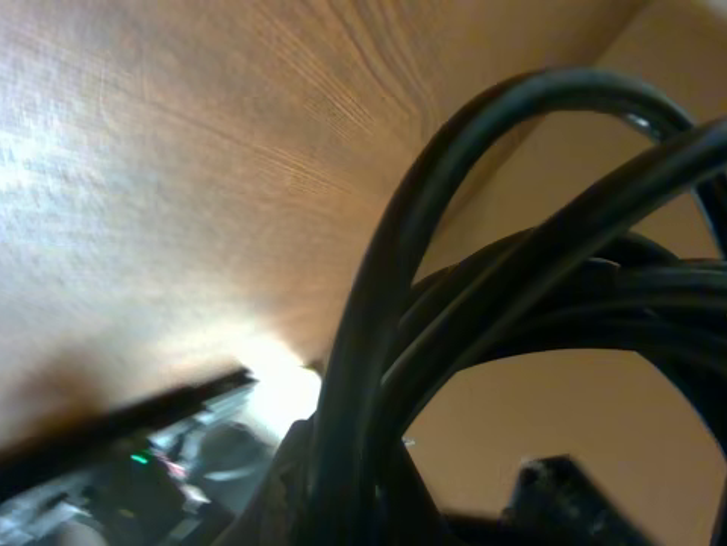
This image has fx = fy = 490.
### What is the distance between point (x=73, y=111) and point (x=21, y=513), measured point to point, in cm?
roughly 27.3 centimetres

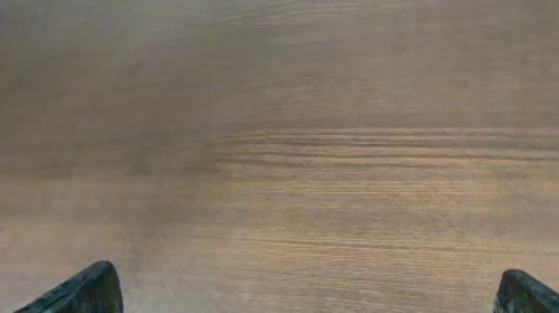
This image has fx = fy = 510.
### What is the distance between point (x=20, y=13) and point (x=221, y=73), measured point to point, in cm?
roughly 38.2 centimetres

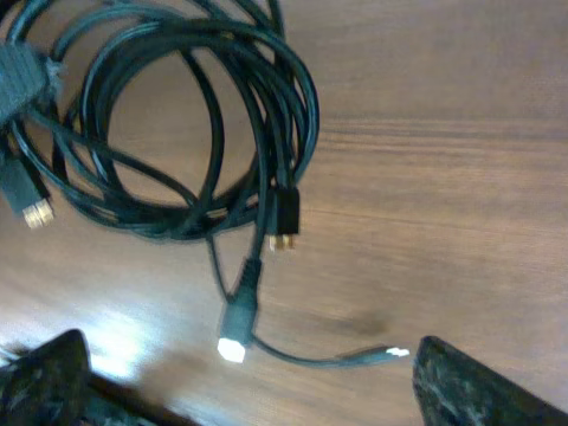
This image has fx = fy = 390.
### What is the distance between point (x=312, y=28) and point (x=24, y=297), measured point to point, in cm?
roughly 59.2 centimetres

